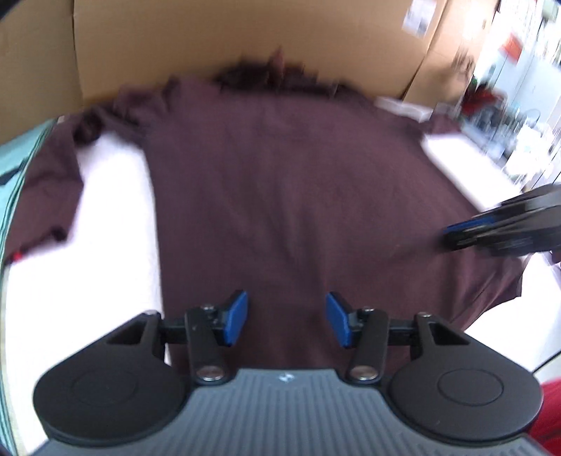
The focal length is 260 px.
In this image, the depth of the maroon T-shirt at pixel <280, 196> is roughly 23.5 cm.
The nearer to the camera, of the spot at <297, 31> and the spot at <182, 195>, is the spot at <182, 195>.
From the viewpoint of this photo, the cardboard wall at pixel <210, 38> is 28.5 cm away.
The camera sees the spot at <379, 368> at a depth of 6.0 cm.
Between the spot at <241, 155> and the spot at <384, 409>, the one that lies farther from the camera is the spot at <241, 155>.
The depth at the spot at <323, 120> is 36.4 cm.
The range from the camera to the spot at <153, 225> is 19.4 cm.
